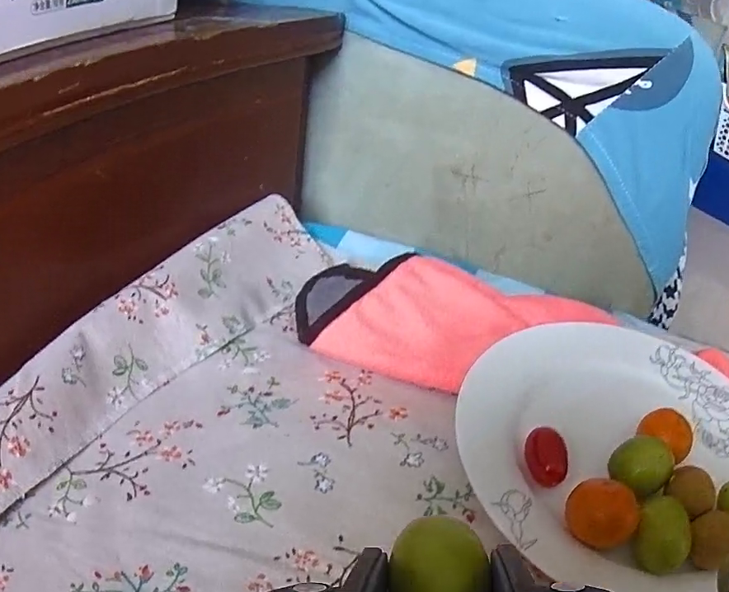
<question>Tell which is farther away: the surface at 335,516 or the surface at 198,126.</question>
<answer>The farther one is the surface at 198,126.</answer>
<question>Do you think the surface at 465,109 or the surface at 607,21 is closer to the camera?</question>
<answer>The surface at 607,21, it seems.</answer>
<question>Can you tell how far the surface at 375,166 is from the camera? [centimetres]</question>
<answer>Approximately 50.6 centimetres.</answer>
